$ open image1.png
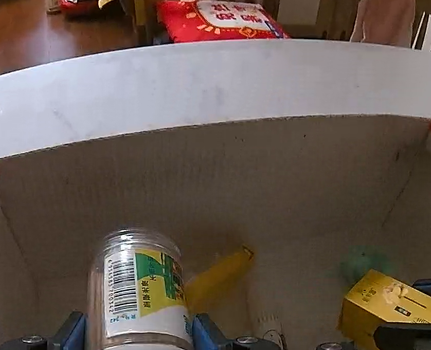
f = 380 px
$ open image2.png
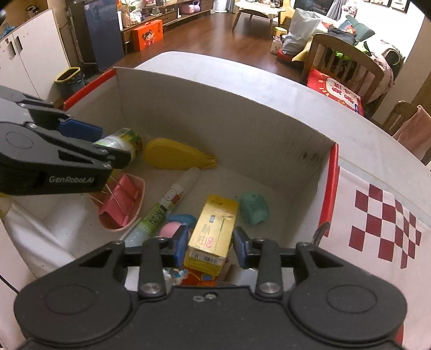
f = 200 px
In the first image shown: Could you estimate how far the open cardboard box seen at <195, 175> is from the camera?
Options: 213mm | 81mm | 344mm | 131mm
213mm

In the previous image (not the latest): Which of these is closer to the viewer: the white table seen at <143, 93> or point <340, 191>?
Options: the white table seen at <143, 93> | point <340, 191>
point <340, 191>

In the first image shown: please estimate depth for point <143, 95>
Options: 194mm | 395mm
395mm

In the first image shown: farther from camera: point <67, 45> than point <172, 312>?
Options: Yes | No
Yes

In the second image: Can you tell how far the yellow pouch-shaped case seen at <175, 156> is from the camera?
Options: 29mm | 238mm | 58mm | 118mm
238mm

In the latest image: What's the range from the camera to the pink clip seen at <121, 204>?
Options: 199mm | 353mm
199mm

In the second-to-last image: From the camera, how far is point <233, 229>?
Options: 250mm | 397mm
250mm

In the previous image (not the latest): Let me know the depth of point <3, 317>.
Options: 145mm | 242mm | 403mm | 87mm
145mm

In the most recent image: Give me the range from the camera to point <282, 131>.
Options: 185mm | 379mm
185mm

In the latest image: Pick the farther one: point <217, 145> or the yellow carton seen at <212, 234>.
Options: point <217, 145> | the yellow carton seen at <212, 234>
point <217, 145>

